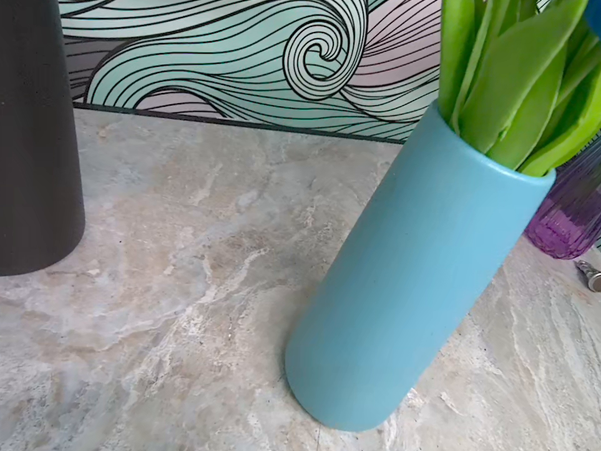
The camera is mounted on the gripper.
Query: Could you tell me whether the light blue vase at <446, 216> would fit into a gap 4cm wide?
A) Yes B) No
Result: B)
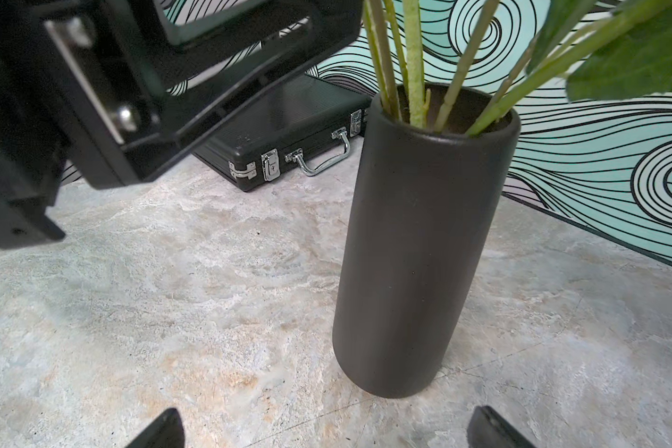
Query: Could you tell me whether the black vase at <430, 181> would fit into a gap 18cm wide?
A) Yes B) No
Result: A)
